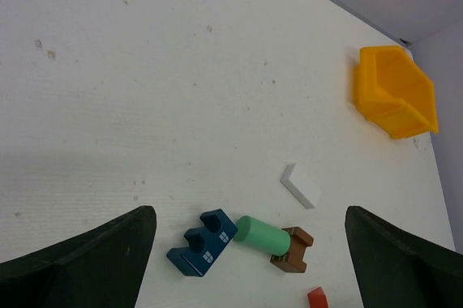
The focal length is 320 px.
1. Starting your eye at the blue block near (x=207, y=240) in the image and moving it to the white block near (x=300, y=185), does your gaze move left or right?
Right.
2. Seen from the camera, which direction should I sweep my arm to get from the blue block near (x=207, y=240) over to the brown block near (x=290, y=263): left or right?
Right.
